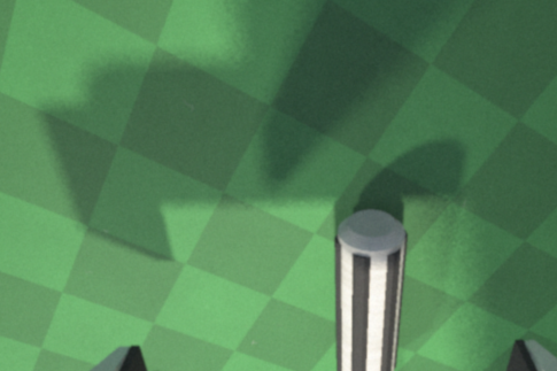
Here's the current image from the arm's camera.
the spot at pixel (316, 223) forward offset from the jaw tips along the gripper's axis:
0.04 m
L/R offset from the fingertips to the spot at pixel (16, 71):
0.08 m to the left
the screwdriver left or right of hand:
right
